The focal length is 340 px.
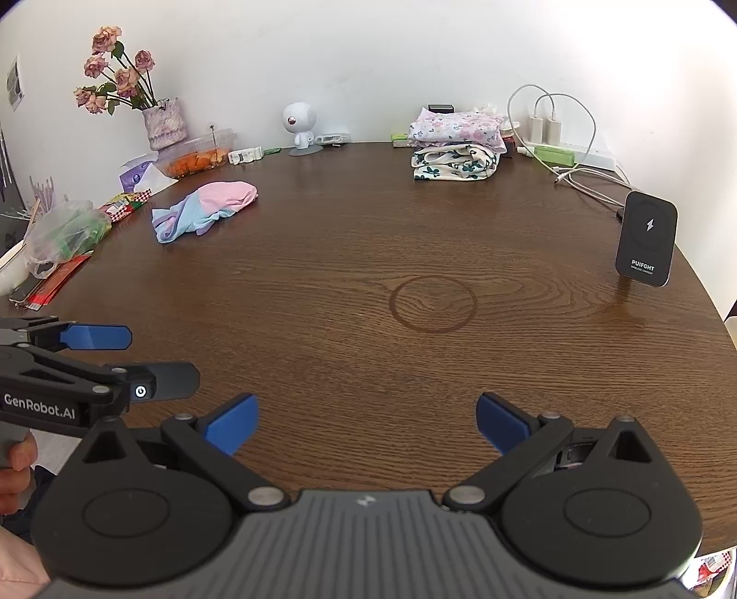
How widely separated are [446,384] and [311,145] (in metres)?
0.737

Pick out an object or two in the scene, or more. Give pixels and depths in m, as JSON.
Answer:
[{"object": "food container", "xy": [198, 157], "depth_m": 0.807}, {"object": "wireless charger stand", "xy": [647, 240], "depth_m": 0.248}]

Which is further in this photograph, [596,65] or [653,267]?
[596,65]

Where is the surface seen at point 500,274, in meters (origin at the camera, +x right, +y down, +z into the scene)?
(0.131, -0.038, 0.322)

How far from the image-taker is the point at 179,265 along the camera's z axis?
41.5cm

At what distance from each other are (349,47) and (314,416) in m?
0.808

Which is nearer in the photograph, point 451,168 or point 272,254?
point 272,254

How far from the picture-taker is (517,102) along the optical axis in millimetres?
609

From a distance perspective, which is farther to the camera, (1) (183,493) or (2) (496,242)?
(2) (496,242)

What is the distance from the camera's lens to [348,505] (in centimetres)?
5.3

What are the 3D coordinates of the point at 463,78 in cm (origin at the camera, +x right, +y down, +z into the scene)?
(21.1, -52.1, 61.4)

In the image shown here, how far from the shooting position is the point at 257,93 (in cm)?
77.4

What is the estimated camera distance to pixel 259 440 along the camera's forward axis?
0.702ft

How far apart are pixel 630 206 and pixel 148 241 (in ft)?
2.266

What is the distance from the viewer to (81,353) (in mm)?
298

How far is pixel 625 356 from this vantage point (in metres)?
0.225

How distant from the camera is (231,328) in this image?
30.4 cm

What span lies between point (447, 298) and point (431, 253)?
7.8 cm
